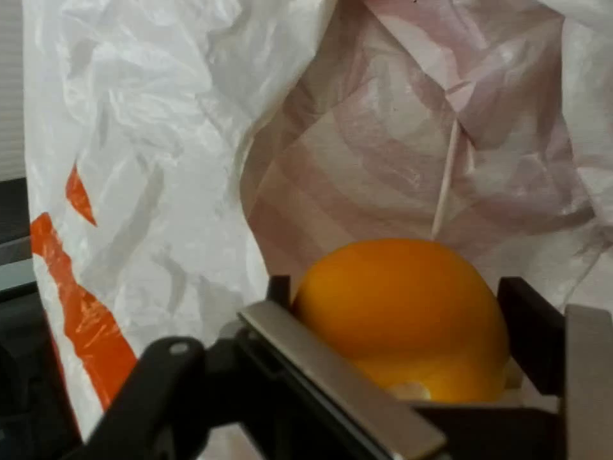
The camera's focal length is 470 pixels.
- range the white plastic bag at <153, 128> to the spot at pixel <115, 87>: 0.9 inches.
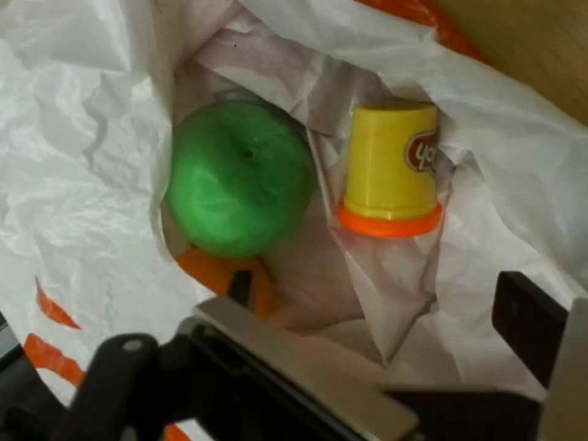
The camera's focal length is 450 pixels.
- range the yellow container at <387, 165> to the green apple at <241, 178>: 2.5 inches.
